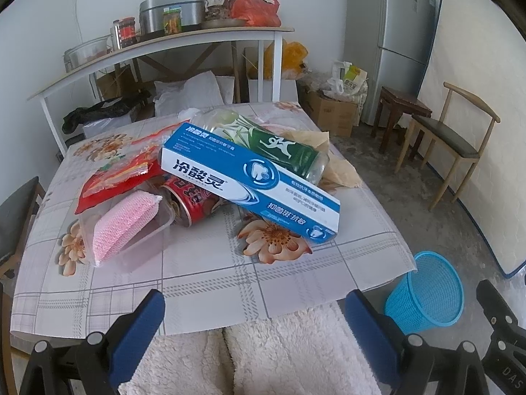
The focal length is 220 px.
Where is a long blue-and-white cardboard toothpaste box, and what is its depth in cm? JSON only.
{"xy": [248, 176], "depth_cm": 20.9}
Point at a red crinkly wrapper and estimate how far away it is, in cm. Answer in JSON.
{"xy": [118, 172], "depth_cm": 21.2}
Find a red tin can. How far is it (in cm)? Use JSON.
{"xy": [190, 202], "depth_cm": 22.3}
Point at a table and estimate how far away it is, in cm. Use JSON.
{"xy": [215, 277], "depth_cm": 22.1}
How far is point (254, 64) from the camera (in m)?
1.442
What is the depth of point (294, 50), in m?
1.296
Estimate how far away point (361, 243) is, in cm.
24.6
